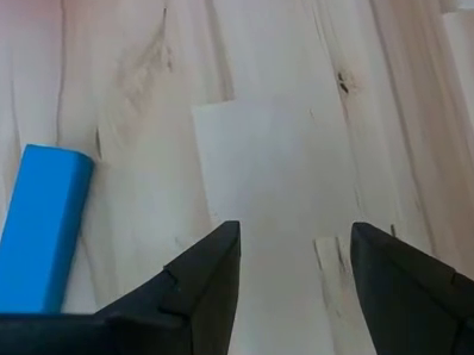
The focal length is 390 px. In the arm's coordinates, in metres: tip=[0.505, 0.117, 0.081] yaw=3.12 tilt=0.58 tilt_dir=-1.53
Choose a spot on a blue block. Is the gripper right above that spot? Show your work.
Blue block: pixel (38, 241)
Spot straight below the gripper: (289, 245)
Error right in the picture ≈ -0.101 m
Error up in the picture ≈ 0.001 m
Picture right, in the arm's axes = (cos(yaw), sin(yaw)) = (cos(3.12), sin(3.12)) = (-1.000, 0.022)
Picture up, in the arm's axes = (-sin(yaw), cos(yaw)) = (-0.022, -1.000)
Move = error right * picture right + error up * picture up = -0.101 * (-1.000, 0.022) + 0.001 * (-0.022, -1.000) = (0.101, -0.003) m
Goal = tip + move = (0.505, 0.117) + (0.101, -0.003) = (0.606, 0.114) m
Distance to move = sqrt(0.101^2 + (-0.003)^2) = 0.101 m
Lined up (within 0.02 m)? 0.101 >= 0.02, so no
